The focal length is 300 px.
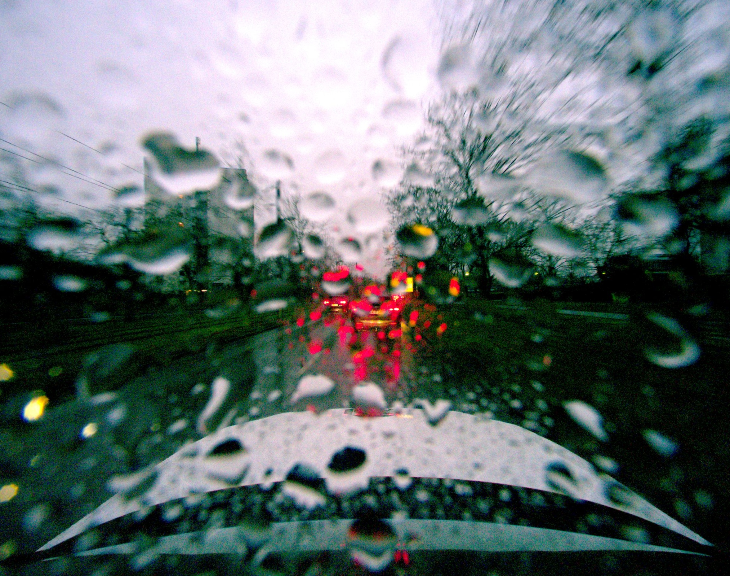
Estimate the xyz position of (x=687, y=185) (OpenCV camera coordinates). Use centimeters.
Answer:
(583, -183, 546)

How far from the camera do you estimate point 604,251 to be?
2693 centimetres

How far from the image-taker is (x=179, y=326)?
15370 mm

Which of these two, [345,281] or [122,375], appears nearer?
[122,375]

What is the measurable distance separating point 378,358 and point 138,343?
7584mm

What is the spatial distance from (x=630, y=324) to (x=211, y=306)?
1832 inches

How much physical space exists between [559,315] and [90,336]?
2127 cm

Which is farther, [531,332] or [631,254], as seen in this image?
[631,254]

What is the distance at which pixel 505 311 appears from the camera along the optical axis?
20.9 metres

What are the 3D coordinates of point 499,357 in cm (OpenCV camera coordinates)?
(291, 148, 645)

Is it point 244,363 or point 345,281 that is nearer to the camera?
point 345,281

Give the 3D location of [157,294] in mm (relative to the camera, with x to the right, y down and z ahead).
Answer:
(-26321, 862, 38156)

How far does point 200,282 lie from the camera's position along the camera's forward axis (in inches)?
1992

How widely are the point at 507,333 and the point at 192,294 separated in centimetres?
4500

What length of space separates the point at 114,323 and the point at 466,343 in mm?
20233

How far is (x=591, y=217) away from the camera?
90.2 ft

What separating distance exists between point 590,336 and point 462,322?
6037 millimetres

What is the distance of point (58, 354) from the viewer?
771cm

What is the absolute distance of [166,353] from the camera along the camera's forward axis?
7277mm

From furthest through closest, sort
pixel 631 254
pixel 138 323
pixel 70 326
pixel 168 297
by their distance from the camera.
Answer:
pixel 168 297 > pixel 631 254 > pixel 138 323 > pixel 70 326

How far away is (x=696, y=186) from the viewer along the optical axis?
4918 millimetres

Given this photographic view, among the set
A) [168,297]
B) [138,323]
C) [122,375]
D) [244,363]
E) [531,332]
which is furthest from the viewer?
[168,297]

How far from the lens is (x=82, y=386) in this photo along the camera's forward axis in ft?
16.3
